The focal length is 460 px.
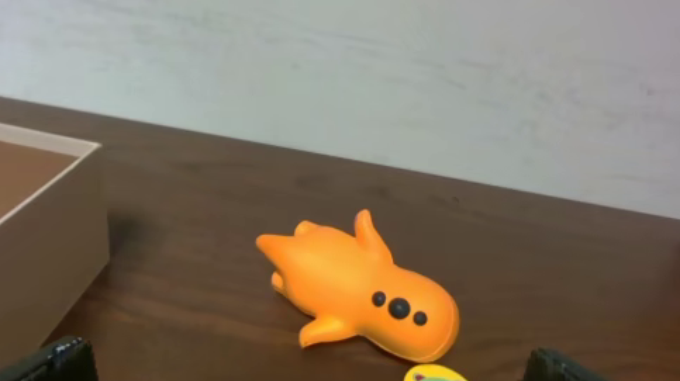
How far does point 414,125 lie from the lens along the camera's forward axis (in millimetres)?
613

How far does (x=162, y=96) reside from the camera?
1.928 feet

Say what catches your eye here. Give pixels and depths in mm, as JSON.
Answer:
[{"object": "orange toy", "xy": [361, 291], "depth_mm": 306}]

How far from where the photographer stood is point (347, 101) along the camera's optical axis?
1.956 ft

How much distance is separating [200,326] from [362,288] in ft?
0.389

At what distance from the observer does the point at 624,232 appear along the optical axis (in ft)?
1.964

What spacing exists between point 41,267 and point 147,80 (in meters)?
0.376

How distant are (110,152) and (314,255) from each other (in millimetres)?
321

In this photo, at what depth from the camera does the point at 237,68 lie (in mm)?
573

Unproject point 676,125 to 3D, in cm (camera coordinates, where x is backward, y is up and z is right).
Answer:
(-62.0, 8.2, 43.0)

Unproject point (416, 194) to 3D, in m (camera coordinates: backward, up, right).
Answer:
(-0.572, -0.006, 0.092)

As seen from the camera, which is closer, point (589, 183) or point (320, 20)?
point (320, 20)

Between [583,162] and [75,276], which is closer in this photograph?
[75,276]

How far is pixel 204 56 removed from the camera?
565mm

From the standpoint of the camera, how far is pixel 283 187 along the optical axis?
1.702 ft

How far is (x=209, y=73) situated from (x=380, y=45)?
0.711 feet

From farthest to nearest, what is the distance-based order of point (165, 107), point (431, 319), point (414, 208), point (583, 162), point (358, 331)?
point (583, 162) → point (165, 107) → point (414, 208) → point (358, 331) → point (431, 319)

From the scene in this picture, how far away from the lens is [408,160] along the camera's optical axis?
0.635m
